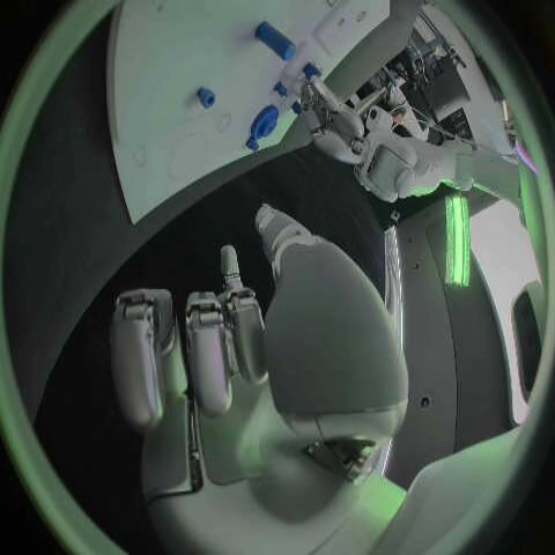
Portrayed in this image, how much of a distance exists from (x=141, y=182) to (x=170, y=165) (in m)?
0.040

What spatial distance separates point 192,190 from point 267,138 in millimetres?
198

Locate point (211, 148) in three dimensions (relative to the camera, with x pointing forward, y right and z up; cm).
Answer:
(18.8, -9.2, 15.1)

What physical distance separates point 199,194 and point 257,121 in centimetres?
15.8

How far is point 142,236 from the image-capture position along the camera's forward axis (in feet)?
0.645

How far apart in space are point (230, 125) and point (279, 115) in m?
0.132

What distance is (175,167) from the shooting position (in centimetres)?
15.5

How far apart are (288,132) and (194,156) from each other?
0.323 meters

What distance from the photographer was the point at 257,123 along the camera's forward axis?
21.2 cm

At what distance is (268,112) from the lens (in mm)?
204

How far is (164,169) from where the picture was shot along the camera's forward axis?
5.57 inches

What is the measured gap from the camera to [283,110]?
24.6cm

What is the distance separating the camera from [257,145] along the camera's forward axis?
258 millimetres

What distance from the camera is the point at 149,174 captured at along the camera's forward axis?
0.125m

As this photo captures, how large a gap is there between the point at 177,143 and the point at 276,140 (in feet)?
1.016

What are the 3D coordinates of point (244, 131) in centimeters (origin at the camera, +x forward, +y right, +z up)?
(21.7, -4.9, 19.7)

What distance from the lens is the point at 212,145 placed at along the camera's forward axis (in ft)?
0.600

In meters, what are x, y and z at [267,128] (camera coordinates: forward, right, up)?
(0.233, -0.011, 0.215)
